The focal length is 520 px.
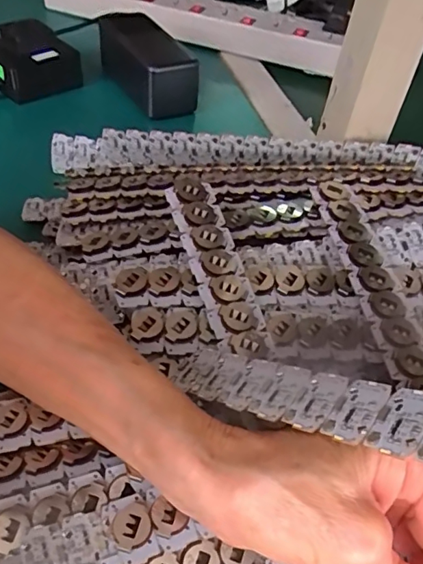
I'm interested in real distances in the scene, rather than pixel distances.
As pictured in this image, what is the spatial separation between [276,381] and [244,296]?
0.07m

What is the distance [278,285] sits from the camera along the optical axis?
0.30 meters

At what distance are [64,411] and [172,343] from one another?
0.221ft

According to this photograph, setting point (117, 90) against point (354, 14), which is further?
point (117, 90)

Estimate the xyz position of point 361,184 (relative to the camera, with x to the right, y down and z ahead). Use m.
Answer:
(0.104, -0.066, 0.370)

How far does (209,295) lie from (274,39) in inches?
16.88

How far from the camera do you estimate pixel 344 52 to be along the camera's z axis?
0.39 m

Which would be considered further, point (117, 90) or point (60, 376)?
point (117, 90)

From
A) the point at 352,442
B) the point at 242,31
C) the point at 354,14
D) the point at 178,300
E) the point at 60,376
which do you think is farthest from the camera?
the point at 242,31

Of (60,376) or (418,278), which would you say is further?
(418,278)

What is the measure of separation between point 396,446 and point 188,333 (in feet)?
0.43

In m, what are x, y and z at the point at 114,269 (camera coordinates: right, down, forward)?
(-0.060, -0.007, 0.320)

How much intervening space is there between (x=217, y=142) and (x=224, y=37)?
0.28 m

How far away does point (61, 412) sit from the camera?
237 millimetres

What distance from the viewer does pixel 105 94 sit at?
54.4cm

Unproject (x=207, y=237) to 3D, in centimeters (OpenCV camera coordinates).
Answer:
(-0.3, -2.5, 30.5)

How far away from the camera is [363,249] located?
31.8 cm

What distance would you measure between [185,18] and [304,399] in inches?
21.56

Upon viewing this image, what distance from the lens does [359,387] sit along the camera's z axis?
0.668 ft

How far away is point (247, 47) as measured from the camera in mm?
623

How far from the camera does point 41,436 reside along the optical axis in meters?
0.25

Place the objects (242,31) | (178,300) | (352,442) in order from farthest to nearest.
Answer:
(242,31), (178,300), (352,442)

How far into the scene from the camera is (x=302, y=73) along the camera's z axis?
62.3cm
